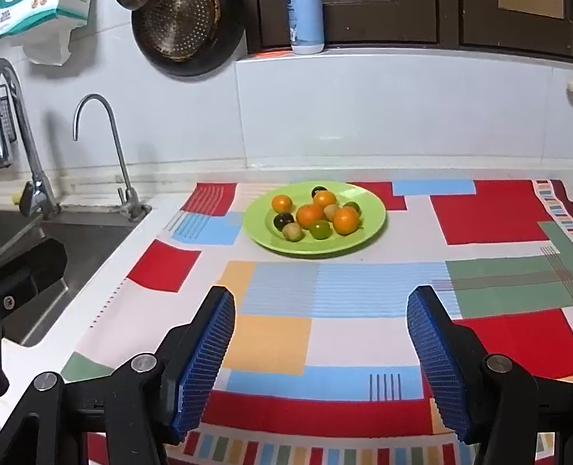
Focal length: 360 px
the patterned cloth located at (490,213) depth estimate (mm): 526
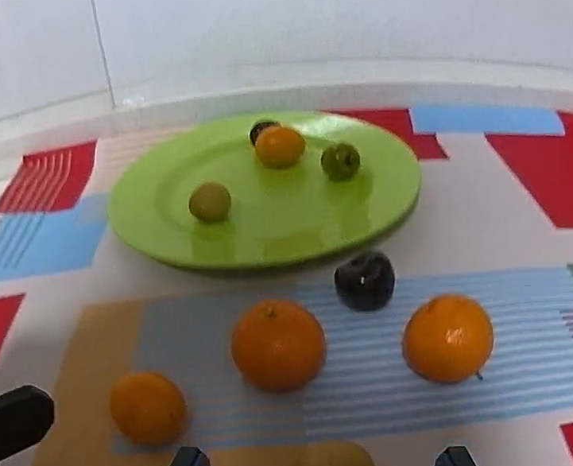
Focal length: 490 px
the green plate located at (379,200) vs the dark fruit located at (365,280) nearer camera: dark fruit
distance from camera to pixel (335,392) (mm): 207
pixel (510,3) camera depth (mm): 394
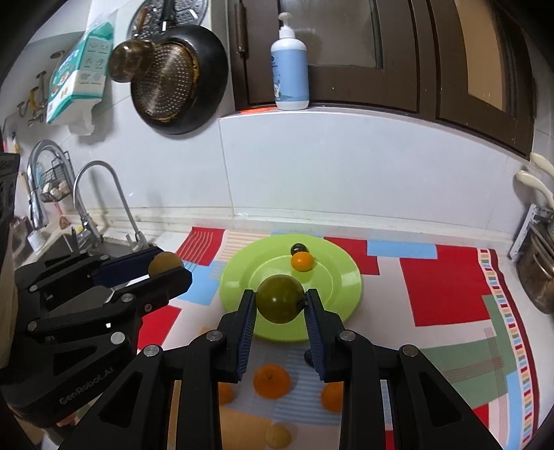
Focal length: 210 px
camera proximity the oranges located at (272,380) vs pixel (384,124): oranges located at (272,380)
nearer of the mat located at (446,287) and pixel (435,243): mat located at (446,287)
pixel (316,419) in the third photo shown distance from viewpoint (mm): 166
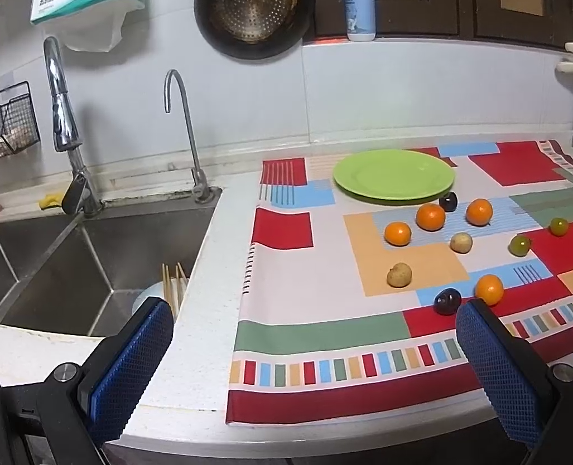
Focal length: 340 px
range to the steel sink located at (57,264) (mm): 567
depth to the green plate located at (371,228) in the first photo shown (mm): 503
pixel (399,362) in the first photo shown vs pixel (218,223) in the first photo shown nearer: pixel (399,362) in the first photo shown
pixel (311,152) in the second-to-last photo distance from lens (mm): 335
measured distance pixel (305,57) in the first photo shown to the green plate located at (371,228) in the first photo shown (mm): 306
